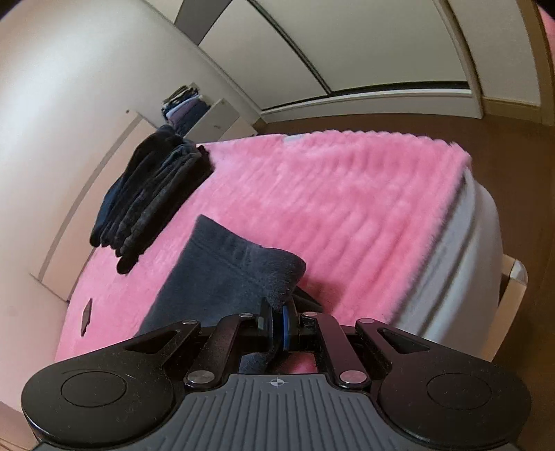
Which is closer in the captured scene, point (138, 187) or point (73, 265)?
point (138, 187)

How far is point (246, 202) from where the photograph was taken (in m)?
0.350

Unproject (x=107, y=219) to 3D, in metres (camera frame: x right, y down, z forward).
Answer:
(-0.401, -0.061, 0.535)

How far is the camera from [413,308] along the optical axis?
15.0cm

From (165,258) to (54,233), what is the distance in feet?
5.710

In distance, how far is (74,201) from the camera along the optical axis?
1490 mm

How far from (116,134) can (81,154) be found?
316 millimetres

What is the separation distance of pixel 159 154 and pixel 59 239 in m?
1.623

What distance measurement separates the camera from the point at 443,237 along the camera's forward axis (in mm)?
157

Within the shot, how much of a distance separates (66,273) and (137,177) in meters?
1.634

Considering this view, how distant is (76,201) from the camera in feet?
4.876

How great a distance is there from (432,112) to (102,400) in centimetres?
135.2

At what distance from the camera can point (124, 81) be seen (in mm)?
1530

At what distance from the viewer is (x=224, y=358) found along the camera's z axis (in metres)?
0.068

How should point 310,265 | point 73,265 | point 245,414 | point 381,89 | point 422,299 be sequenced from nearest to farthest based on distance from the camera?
point 245,414, point 422,299, point 310,265, point 381,89, point 73,265

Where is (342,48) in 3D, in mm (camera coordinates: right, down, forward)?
(337, -982, 1001)

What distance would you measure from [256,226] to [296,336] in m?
0.217

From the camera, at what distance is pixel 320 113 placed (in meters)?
1.569

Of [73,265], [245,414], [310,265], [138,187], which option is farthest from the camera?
[73,265]

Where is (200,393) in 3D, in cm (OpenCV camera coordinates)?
(-1.7, 3.5, 5.2)

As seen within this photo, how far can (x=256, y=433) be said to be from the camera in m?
0.041

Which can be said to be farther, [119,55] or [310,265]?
[119,55]
